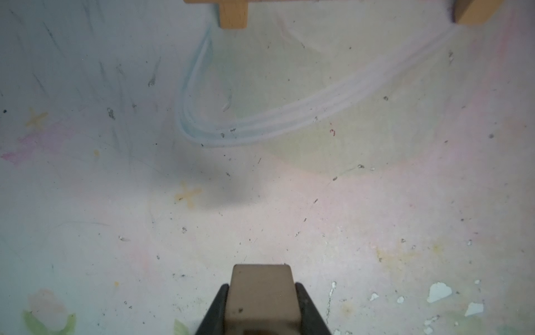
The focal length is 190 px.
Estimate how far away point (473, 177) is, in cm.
14.2
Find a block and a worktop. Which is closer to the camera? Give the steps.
Block: pixel (262, 299), depth ~ 7.8 cm
Worktop: pixel (289, 188), depth ~ 15.4 cm
Depths: 7.8 < 15.4
Closer to the camera: block
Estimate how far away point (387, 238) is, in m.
0.156
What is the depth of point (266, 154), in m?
0.150
